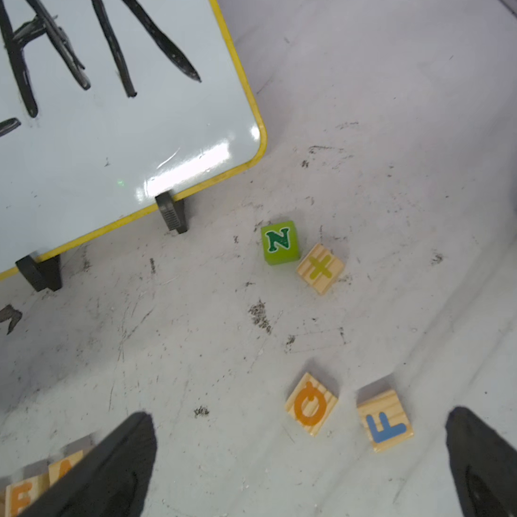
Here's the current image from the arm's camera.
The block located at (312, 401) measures 0.029m across.
